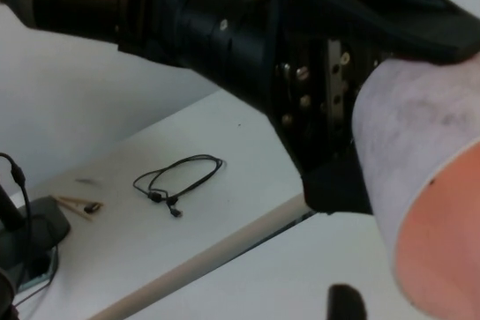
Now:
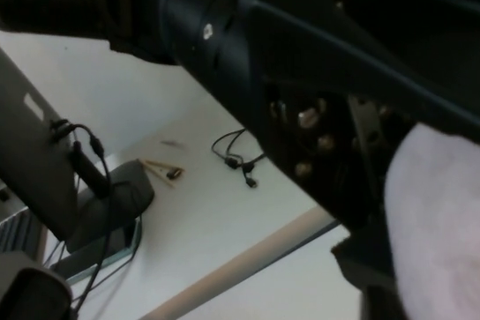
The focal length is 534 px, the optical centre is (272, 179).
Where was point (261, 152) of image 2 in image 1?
[186, 187]
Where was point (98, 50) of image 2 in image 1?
[17, 89]
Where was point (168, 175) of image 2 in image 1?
[86, 210]
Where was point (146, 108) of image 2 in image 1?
[59, 149]
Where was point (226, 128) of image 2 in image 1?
[145, 168]
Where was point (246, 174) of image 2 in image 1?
[170, 206]
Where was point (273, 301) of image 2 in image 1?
[200, 308]
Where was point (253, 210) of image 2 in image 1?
[177, 235]
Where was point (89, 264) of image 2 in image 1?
hidden
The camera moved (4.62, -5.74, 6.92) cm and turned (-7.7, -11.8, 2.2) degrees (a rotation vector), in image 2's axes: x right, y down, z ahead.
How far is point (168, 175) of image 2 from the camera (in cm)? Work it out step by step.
Match in image 1: (86, 210)
Lens distortion: small
With the camera's turn undone = (86, 210) rotated by (7.7, 11.8, -2.2) degrees = (203, 143)
Disparity in x = 203 − 168 = 35 px
Pixels from centre = 203 − 272 = -69 px
Depth = (focal length × move right − pixels from centre × move ahead) / disparity = (534 × 4.62 − (-69) × 6.92) / 35 = (2467.08 − (-477.48)) / 35 = 2944.56 / 35 = 84.1 cm
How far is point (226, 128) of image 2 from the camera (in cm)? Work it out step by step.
Match in image 1: (145, 168)
Lens distortion: small
With the camera's turn undone = (145, 168) rotated by (7.7, 11.8, -2.2) degrees = (255, 99)
Disparity in x = 255 − 226 = 29 px
Pixels from centre = 255 − 272 = -17 px
Depth = (focal length × move right − pixels from centre × move ahead) / disparity = (534 × 4.62 − (-17) × 6.92) / 29 = (2467.08 − (-117.64)) / 29 = 2584.72 / 29 = 89.1 cm
